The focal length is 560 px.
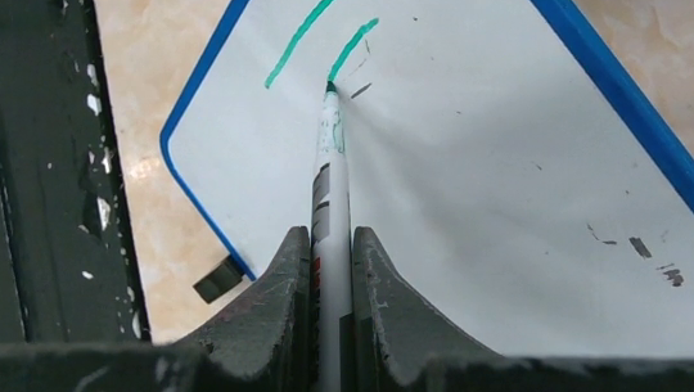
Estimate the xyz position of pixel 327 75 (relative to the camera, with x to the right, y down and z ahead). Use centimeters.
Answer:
(-0.7, -4.0, 18.2)

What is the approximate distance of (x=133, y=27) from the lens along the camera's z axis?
0.306 m

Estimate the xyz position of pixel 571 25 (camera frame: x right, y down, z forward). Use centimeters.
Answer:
(5.0, -3.8, 12.0)

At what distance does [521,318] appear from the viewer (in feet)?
0.597

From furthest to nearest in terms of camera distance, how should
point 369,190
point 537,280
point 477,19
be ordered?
point 369,190
point 537,280
point 477,19

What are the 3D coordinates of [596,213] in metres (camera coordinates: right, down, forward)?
(0.065, 0.005, 0.143)

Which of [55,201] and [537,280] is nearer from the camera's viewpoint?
[537,280]

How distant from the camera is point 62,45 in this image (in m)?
0.305

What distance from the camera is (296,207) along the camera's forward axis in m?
0.232

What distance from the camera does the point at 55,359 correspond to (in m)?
0.034

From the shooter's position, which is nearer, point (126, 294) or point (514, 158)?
point (514, 158)

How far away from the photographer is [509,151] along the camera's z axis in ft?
0.496

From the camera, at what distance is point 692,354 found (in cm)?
14.7

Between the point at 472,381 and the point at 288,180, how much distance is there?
0.196 m

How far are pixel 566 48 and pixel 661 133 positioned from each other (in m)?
0.028

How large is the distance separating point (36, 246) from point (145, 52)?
12.4 centimetres

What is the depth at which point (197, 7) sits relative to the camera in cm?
30.4

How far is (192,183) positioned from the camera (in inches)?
11.26

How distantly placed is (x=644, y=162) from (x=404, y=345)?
0.086 metres

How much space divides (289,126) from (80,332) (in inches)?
7.73

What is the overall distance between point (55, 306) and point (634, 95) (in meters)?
0.310

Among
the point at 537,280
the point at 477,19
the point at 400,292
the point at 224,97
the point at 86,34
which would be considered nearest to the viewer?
the point at 400,292

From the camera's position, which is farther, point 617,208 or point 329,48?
point 329,48
